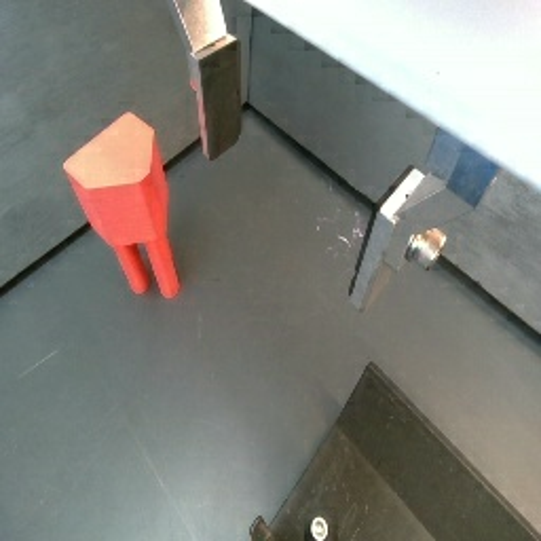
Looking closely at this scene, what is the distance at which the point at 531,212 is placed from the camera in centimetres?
23.8

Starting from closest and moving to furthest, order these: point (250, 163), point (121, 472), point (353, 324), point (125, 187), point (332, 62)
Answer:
1. point (125, 187)
2. point (121, 472)
3. point (353, 324)
4. point (332, 62)
5. point (250, 163)

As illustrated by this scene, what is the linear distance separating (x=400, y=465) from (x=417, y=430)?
2.1 cm

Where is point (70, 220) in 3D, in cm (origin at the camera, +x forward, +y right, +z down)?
(29.9, -17.6, -3.6)

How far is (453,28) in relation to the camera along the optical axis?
0.065 m

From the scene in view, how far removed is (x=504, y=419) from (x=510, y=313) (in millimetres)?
72

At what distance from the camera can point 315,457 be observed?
0.214 m

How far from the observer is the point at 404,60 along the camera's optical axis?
70mm

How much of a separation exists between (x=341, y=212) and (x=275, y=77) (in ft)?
0.461

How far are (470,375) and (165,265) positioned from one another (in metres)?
0.236

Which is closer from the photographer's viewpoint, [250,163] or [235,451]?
[235,451]

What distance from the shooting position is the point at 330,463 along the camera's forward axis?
0.694 feet

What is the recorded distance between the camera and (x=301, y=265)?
0.290 meters

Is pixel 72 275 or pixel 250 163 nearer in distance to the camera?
pixel 72 275

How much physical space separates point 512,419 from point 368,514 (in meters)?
0.119

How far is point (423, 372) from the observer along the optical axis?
245 mm

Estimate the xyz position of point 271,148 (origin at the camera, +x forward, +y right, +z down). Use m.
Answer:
(0.361, 0.008, -0.101)

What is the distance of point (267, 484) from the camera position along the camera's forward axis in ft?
0.695

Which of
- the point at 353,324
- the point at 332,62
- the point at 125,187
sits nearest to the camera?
the point at 125,187

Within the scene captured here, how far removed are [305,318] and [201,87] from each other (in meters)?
0.172

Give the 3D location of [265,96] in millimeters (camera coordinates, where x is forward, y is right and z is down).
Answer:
(376, 1, -151)

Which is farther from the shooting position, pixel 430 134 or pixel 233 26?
pixel 233 26

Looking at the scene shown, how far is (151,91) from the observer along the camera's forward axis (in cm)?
32.2
